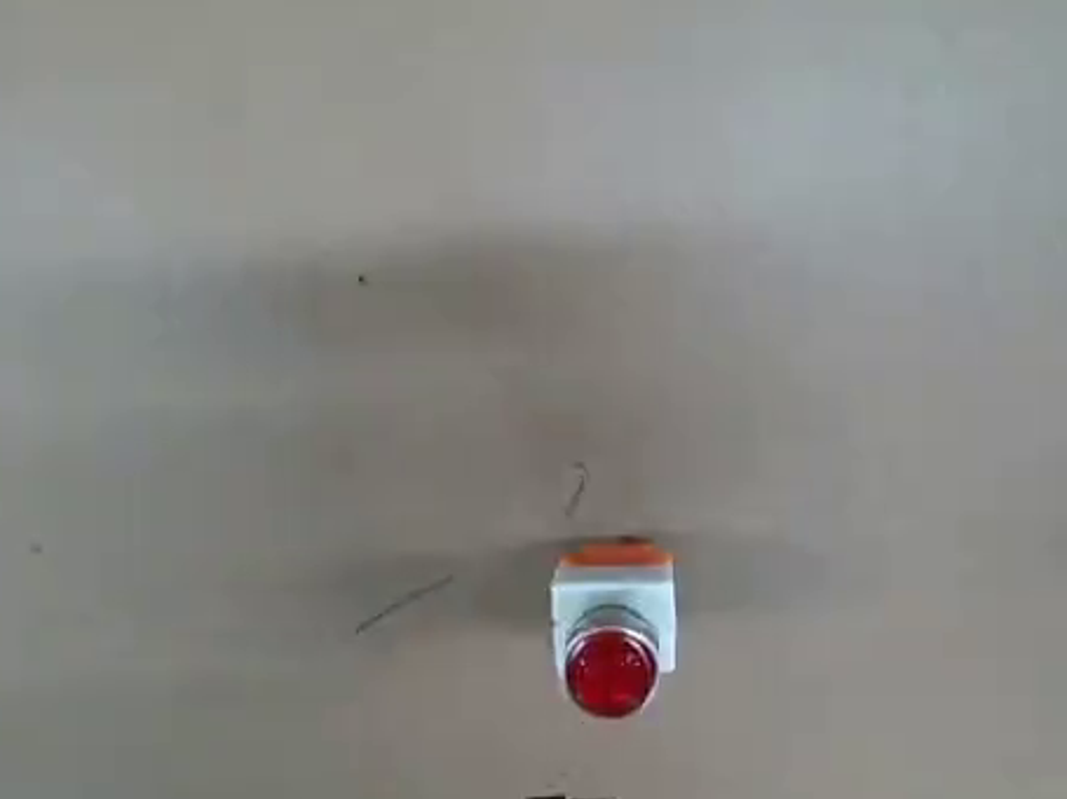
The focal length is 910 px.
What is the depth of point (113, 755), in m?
0.352
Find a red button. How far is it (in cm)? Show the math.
Location: (608, 668)
Edges: (579, 705), (642, 642)
Apparent span = sqrt((642 - 579)^2 + (705 - 642)^2) = 89 px
Physical span: about 2.4 cm
Depth = focal length * physical span / apparent span = 910 * 2.4 / 89 = 24.5 cm
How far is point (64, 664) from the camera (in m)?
0.340
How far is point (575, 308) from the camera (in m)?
0.296
